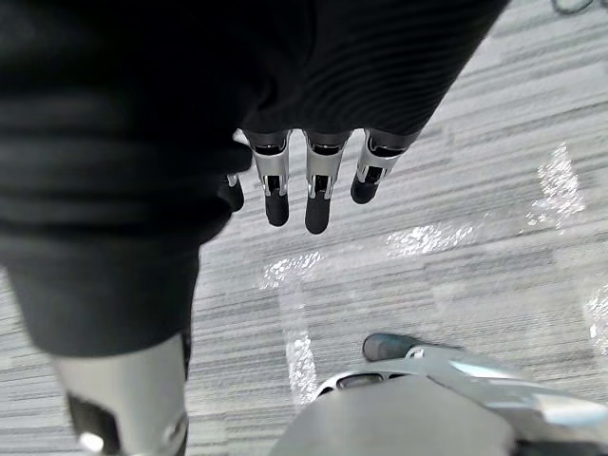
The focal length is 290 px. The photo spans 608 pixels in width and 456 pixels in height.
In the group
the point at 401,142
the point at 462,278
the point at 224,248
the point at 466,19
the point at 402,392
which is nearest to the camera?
the point at 466,19

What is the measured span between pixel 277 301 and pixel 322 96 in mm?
551

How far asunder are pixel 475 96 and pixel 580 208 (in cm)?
26.8

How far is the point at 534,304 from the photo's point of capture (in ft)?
1.533

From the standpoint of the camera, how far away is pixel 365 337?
526mm

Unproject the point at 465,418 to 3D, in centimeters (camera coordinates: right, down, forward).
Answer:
(7.5, 7.9, 12.7)

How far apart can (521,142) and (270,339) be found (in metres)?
0.595

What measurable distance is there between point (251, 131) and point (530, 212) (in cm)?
57.6

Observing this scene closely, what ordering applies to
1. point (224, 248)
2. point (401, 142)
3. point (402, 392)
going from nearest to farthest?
point (401, 142), point (402, 392), point (224, 248)

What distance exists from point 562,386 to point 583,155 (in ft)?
1.253

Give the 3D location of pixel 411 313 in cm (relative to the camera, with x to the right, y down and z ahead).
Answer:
(20.7, 13.1, 51.2)

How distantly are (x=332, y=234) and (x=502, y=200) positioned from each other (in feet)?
0.992

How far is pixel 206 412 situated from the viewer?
601 millimetres

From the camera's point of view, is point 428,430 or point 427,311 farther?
point 427,311

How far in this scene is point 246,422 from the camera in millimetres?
571

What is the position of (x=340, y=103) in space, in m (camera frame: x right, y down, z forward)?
(0.011, -0.033, 0.070)

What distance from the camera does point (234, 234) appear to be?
65.4cm

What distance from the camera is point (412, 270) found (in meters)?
0.523

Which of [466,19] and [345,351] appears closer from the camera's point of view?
[466,19]

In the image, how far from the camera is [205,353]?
2.049 ft

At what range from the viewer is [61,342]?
0.044 m

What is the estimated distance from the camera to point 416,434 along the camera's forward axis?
0.114 metres

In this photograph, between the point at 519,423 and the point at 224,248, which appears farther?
the point at 224,248
